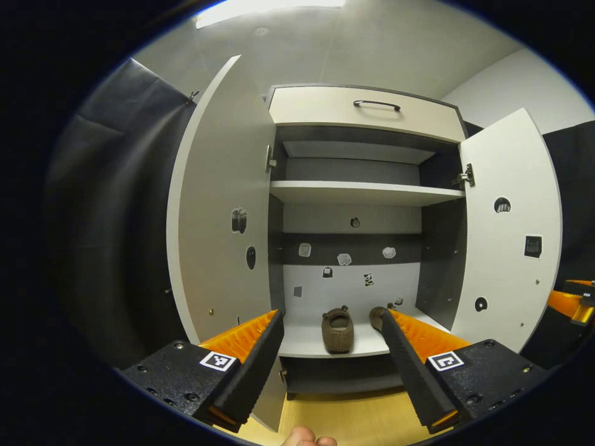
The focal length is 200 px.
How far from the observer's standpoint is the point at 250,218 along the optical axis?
300 mm

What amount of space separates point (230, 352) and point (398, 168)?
2.470 ft

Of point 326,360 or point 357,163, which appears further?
point 357,163

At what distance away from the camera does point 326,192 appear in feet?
1.509

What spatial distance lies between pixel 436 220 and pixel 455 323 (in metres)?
0.364

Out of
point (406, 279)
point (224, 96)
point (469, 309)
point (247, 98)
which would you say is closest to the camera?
point (224, 96)

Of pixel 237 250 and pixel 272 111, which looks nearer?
pixel 237 250

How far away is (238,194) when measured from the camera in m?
0.254

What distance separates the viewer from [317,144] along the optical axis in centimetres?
53.6

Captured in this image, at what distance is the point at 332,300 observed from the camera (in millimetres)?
652

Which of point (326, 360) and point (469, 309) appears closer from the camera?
point (469, 309)

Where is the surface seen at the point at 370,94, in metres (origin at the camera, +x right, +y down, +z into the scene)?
(0.168, -0.383, 0.388)

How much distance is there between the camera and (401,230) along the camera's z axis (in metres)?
0.633

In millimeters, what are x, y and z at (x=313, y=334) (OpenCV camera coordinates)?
(33, 372, 497)

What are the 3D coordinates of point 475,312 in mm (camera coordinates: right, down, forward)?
(389, 236, 266)

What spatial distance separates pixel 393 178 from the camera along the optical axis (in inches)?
25.14

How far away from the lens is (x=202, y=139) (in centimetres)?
15.3

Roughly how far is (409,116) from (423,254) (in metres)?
0.525

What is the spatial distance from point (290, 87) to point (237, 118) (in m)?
0.332

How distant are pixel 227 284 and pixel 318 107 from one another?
1.477 ft

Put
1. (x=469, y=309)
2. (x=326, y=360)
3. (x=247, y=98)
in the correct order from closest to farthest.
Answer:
(x=247, y=98)
(x=469, y=309)
(x=326, y=360)

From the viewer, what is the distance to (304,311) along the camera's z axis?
2.168ft

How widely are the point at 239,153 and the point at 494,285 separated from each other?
530mm
